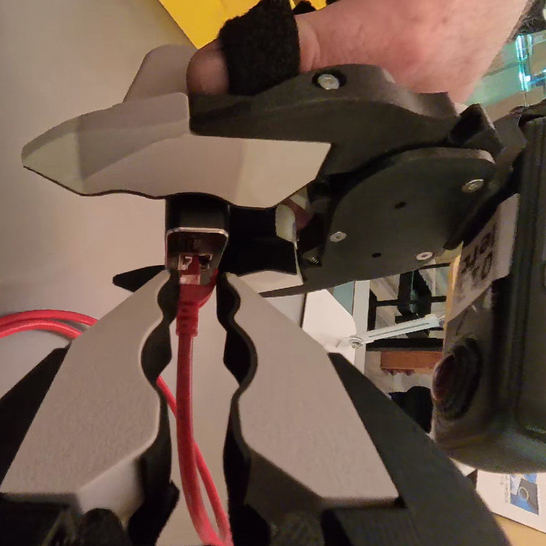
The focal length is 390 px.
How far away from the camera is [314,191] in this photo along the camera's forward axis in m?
0.143

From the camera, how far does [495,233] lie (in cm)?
14.2

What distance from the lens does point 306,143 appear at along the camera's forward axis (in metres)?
0.118

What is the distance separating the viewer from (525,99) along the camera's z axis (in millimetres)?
5282

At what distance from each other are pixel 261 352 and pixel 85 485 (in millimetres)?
49

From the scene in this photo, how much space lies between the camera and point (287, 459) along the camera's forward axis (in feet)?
0.223

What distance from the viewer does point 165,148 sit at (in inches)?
4.33

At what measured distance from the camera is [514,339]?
0.114m

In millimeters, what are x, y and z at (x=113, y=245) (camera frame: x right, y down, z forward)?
(-122, -21, 278)

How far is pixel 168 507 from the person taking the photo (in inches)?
10.79

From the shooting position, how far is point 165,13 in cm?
36.5

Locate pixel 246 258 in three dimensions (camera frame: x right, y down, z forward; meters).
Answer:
(-0.014, -0.006, 0.174)

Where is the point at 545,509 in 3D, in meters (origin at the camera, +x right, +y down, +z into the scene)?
(0.235, 0.213, 0.379)

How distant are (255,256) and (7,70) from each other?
20.6cm
